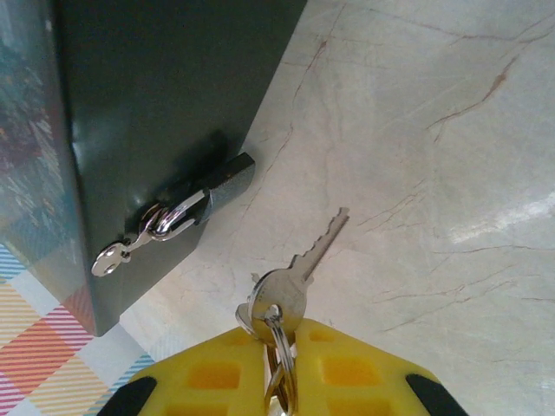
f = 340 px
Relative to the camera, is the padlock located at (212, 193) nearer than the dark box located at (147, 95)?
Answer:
Nope
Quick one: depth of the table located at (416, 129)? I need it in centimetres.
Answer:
Its depth is about 11.2 centimetres.
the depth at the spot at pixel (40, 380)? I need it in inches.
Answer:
About 22.3 inches.
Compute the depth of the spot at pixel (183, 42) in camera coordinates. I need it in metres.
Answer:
Roughly 0.072 metres.
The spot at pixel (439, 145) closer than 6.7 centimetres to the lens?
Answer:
Nope
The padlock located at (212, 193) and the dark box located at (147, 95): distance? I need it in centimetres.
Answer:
roughly 6.7 centimetres
